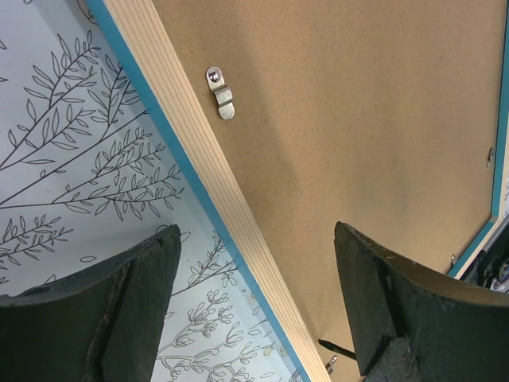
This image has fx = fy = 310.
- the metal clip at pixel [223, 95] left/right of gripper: Left
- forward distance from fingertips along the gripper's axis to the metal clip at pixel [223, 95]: 38 millimetres
